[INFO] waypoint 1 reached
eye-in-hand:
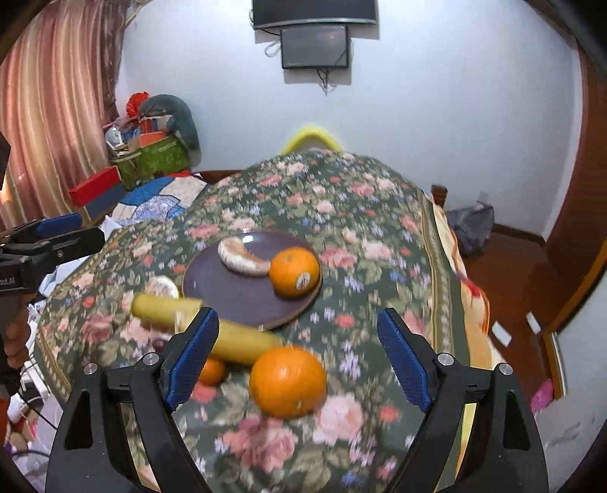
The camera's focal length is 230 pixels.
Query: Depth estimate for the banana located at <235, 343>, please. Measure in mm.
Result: 198
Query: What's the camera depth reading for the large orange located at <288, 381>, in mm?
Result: 159
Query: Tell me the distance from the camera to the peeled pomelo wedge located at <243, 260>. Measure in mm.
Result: 323
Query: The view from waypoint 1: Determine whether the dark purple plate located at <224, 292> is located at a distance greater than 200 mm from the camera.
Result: yes
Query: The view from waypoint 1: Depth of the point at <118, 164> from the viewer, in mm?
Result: 1281
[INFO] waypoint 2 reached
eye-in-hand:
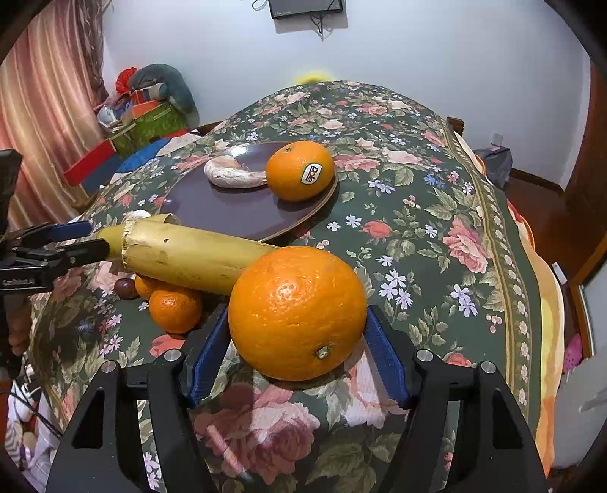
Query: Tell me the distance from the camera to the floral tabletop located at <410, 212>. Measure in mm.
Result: 197
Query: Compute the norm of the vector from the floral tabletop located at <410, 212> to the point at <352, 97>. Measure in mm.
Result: 426
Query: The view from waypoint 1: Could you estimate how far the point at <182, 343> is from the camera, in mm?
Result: 79
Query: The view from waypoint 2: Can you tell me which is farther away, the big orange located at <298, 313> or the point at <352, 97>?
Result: point at <352, 97>
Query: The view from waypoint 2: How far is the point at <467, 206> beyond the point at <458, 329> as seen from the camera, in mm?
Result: 74
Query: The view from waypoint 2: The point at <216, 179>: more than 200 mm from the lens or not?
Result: yes
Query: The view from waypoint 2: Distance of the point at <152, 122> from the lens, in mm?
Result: 1165
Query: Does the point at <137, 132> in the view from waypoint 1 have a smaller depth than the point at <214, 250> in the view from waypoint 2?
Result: no
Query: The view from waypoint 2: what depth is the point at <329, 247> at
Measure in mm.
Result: 172
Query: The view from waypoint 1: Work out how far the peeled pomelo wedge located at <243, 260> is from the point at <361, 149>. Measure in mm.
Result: 1320
